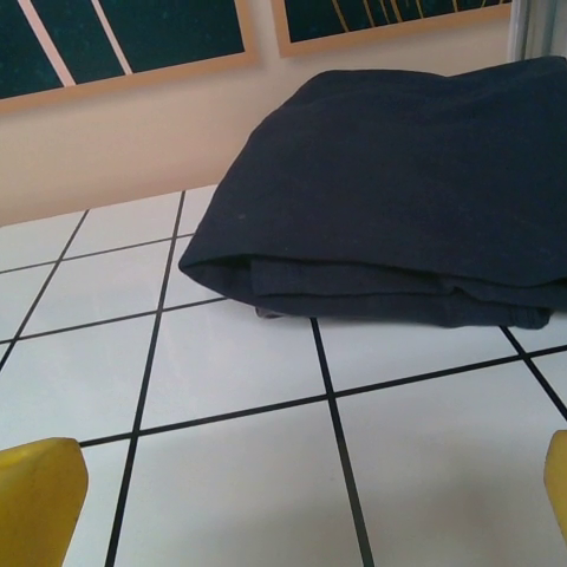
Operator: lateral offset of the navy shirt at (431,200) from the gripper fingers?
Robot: The off-center distance of the navy shirt at (431,200) from the gripper centerline is 0.064 m right.
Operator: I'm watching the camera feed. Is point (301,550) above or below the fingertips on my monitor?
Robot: In the 2D image, point (301,550) is below the fingertips.
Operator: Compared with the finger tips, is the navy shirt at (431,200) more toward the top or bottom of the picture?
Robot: The navy shirt at (431,200) is closer to the top edge than the finger tips.
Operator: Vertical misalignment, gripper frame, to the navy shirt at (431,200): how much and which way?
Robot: In the gripper frame, the vertical correction needed to align with the navy shirt at (431,200) is 0.006 m up.
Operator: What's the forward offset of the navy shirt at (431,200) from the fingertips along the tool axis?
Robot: The fingertips would draw level with the navy shirt at (431,200) after a forward move of 0.168 m.
